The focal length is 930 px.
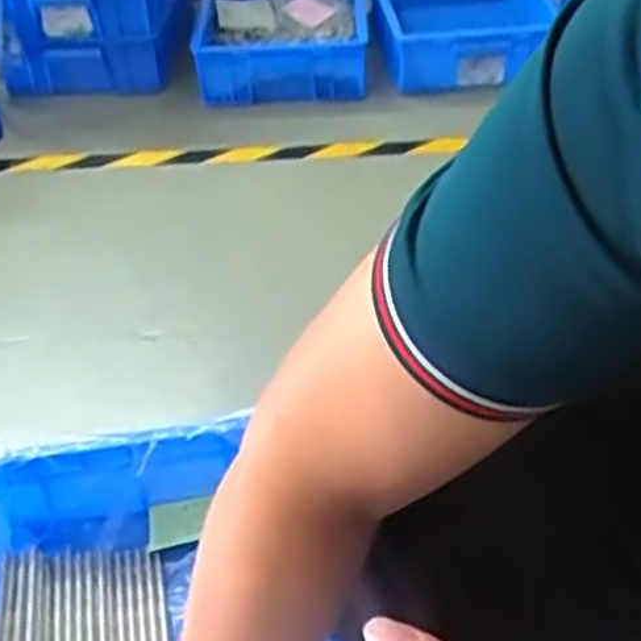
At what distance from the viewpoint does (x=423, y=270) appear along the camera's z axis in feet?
1.077

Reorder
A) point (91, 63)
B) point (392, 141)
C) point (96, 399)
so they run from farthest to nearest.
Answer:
point (91, 63) > point (392, 141) > point (96, 399)

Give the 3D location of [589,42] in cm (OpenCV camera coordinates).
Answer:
(7.8, -8.0, 27.2)

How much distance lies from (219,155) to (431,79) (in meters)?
0.371

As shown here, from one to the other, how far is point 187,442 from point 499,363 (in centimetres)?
64.5

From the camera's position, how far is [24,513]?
96.4cm

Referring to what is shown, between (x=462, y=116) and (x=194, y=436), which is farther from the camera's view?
(x=462, y=116)

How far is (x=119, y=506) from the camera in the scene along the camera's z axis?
38.10 inches

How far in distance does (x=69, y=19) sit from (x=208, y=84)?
282 millimetres

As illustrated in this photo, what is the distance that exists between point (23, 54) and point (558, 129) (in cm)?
150.8

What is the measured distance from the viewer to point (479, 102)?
5.070ft

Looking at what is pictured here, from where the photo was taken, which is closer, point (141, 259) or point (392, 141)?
point (141, 259)

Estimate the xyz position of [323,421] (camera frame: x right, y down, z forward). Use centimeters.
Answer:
(0.1, 3.9, 36.1)

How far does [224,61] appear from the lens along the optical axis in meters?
1.522

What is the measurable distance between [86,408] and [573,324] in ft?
3.081

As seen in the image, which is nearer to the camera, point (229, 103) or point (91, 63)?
point (229, 103)

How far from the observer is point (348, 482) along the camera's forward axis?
14.83 inches

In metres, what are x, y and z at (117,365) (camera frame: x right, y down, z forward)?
(-0.255, 0.056, 1.175)

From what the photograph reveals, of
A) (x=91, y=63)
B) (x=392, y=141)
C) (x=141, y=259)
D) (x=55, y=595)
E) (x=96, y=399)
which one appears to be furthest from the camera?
(x=91, y=63)

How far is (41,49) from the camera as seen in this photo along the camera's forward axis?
163.2 centimetres

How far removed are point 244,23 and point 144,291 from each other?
634 mm

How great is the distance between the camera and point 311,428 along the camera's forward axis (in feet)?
1.197

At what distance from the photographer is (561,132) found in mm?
275
